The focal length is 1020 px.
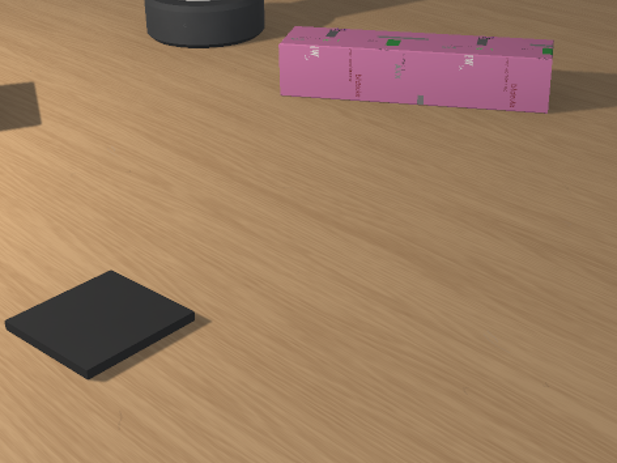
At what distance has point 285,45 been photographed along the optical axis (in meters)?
0.711

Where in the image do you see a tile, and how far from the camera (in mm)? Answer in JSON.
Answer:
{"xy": [100, 323], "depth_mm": 457}

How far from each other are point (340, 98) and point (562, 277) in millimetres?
273

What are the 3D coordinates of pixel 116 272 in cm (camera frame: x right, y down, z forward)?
(-9.3, 2.0, 49.8)

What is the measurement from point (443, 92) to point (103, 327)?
336 millimetres

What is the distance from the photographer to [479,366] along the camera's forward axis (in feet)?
1.410

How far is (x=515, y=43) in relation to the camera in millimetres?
702

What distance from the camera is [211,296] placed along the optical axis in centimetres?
48.5

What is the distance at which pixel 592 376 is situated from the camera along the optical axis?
1.384 ft

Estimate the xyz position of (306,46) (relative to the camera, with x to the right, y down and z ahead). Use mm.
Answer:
(-1, -129, 708)

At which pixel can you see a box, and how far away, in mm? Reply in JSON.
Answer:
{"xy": [417, 68], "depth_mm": 696}

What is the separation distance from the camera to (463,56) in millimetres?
684

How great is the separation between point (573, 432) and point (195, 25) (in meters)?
0.531

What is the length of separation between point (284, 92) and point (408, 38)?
0.096 meters

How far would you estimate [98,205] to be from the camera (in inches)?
22.63

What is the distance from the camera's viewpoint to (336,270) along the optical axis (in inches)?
19.88
